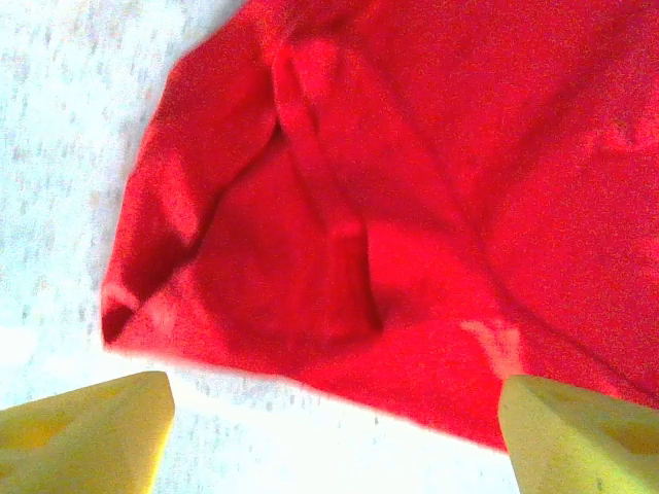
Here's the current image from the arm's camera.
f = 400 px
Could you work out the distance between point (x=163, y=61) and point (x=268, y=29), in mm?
48 millimetres
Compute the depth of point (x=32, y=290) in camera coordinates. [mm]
176 millimetres
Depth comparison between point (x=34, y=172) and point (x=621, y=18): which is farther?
Point (x=621, y=18)
